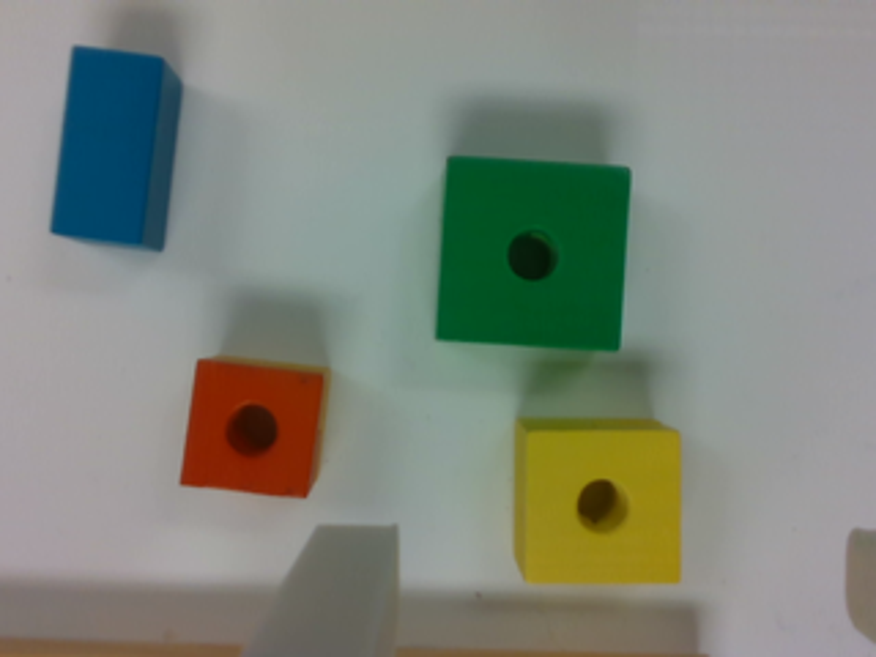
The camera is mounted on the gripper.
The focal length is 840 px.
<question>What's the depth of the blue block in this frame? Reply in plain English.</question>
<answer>I'd estimate 0.262 m.</answer>
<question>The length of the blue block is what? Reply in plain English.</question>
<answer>Estimated 0.058 m.</answer>
